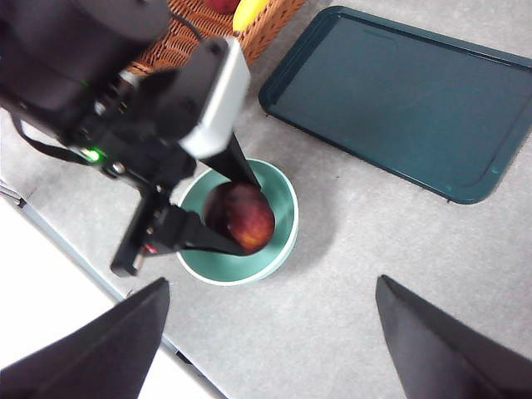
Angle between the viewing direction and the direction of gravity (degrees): 29
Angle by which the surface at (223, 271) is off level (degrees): 57
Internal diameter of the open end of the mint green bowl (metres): 0.11
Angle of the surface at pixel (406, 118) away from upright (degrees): 89
